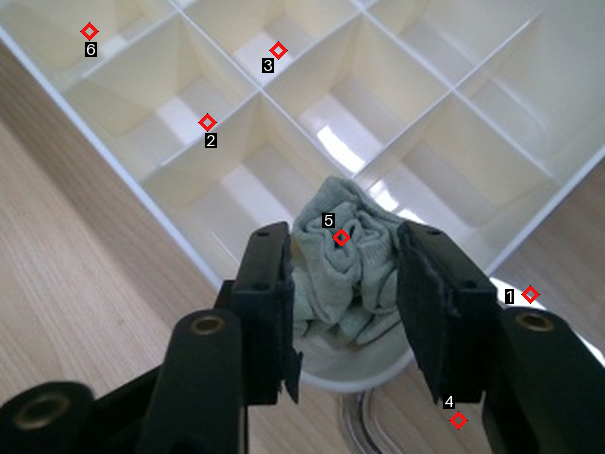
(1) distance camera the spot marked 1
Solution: Judging by eye, the spot marked 1 is 20.5 centimetres from the camera.
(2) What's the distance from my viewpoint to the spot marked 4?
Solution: The camera depth at the spot marked 4 is 19.1 centimetres.
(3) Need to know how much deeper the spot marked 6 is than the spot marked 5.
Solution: The spot marked 6 sits deeper in the scene than the spot marked 5, by 10.8 centimetres.
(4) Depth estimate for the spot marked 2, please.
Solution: The distance between the lens and the spot marked 2 is 23.0 centimetres.
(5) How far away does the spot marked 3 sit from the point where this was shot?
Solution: The spot marked 3 sits 24.0 centimetres from the camera.
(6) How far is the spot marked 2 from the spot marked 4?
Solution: The distance of the spot marked 2 from the spot marked 4 is about 20.0 centimetres.
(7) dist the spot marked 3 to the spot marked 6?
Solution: The distance of the spot marked 3 from the spot marked 6 is about 10.6 centimetres.
